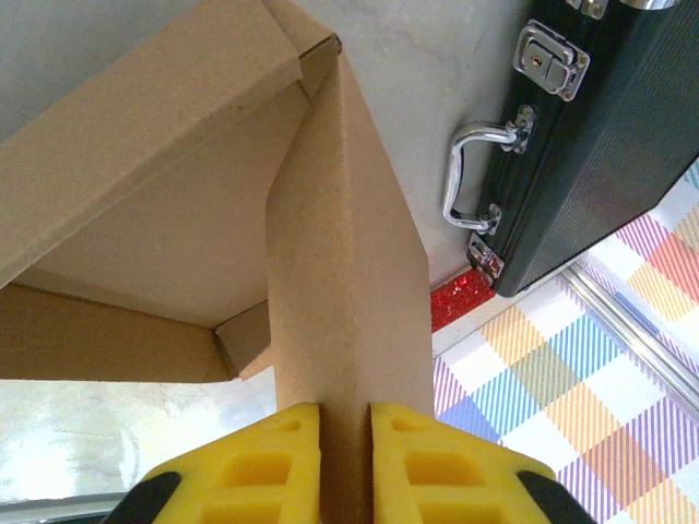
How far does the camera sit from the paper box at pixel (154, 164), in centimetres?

9

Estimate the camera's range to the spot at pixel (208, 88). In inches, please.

3

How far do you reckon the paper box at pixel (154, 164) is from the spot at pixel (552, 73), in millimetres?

205

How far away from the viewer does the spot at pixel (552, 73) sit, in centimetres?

21

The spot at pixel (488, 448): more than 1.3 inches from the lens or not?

yes

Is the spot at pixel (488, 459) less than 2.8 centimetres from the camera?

no

